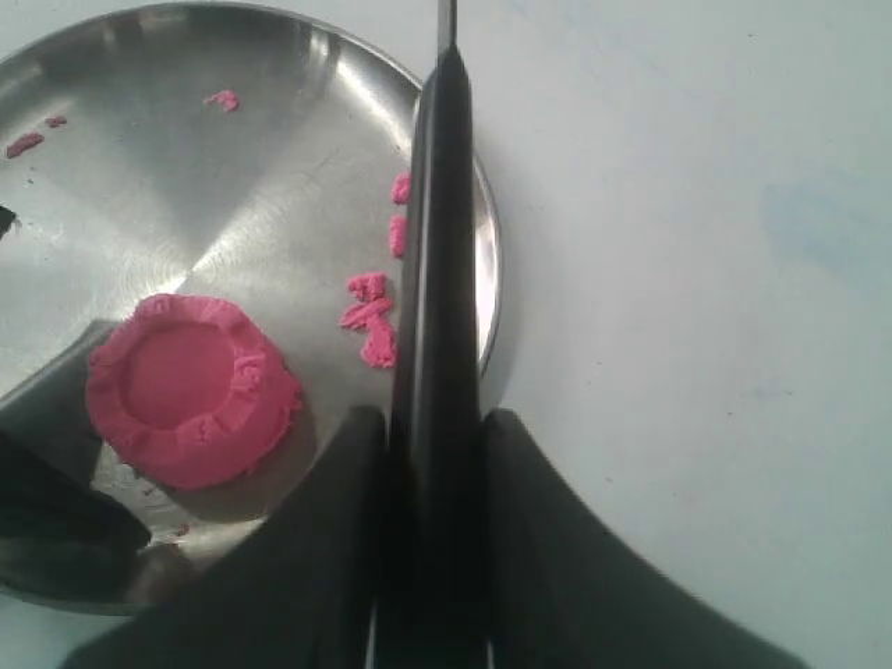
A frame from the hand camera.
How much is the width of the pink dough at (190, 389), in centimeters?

Around 7.0 centimeters, I'd say.

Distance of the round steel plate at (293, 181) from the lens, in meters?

Looks like 0.319 meters.

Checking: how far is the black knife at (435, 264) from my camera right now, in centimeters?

Depth: 12.2 centimeters.

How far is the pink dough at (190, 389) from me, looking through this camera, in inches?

The camera is 9.7 inches from the pink dough at (190, 389).

